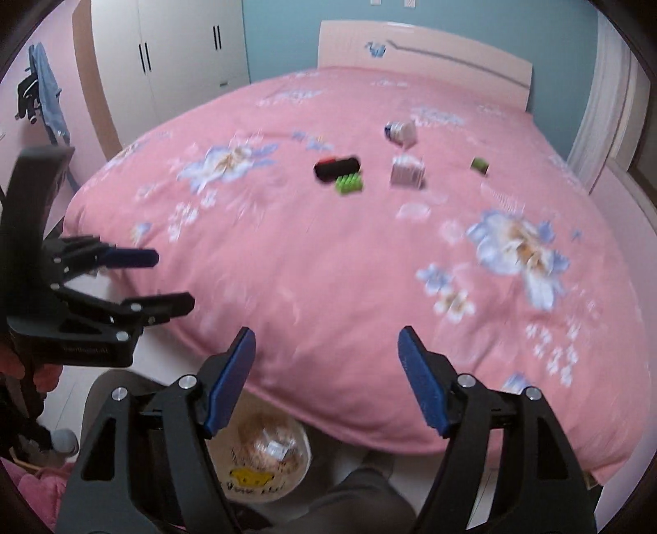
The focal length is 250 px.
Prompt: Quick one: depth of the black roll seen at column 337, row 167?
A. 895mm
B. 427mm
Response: B. 427mm

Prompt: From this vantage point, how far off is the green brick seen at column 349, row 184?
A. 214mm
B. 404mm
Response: B. 404mm

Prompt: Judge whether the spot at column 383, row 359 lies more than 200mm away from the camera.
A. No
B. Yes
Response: B. Yes

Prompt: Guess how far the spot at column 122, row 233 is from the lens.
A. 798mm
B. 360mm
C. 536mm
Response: B. 360mm

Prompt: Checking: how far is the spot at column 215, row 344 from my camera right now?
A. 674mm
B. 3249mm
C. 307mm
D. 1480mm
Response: C. 307mm

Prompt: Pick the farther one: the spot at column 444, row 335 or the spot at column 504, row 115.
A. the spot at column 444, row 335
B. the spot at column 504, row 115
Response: B. the spot at column 504, row 115

